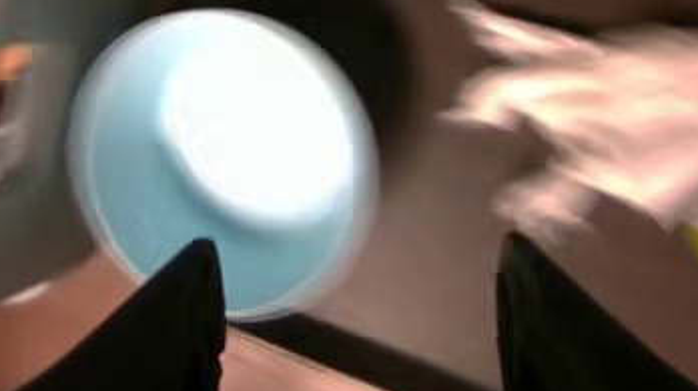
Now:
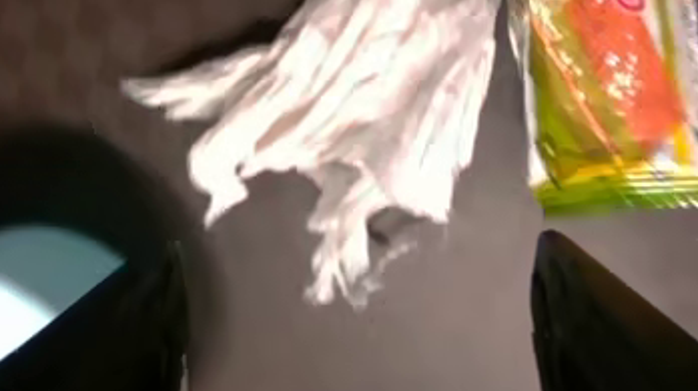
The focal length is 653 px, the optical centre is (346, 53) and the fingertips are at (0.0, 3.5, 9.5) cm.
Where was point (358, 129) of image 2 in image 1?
[615, 133]
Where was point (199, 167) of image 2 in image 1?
[489, 85]
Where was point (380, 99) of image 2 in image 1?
[642, 123]
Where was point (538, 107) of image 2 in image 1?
out of view
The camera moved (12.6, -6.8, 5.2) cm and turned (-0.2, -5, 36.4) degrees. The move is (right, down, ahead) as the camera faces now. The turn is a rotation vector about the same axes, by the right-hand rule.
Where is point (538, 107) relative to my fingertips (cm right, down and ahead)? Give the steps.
Match in image 1: out of view, so can't triangulate
Estimated depth ≈ 17.1 cm
Right of the camera = (x − centre x) × depth ÷ focal length = (538 − 346) × 17.1 ÷ 653 = 5.0 cm
Down from the camera = (y − centre y) × depth ÷ focal length = (107 − 53) × 17.1 ÷ 653 = 1.4 cm
Offset = (right, down, depth) − fingertips = (5.0, 1.4, 17.1) − (0.0, 3.5, 9.5) = (5.0, -2.1, 7.6) cm
Between the fingers? no
